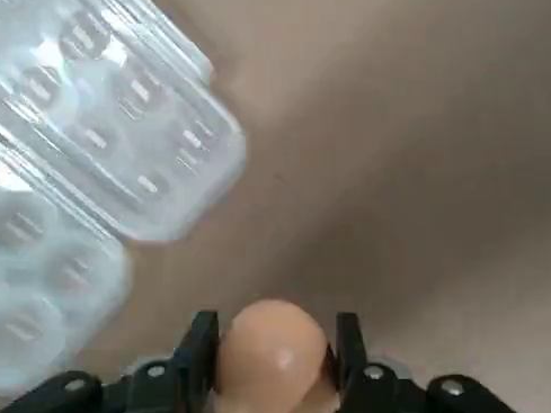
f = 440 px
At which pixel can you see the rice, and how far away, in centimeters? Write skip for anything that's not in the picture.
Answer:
skip
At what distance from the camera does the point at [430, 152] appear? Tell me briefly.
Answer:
31.7cm from the camera.
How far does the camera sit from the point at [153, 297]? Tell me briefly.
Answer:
Approximately 33.5cm.
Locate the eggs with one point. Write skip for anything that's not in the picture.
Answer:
[274, 348]
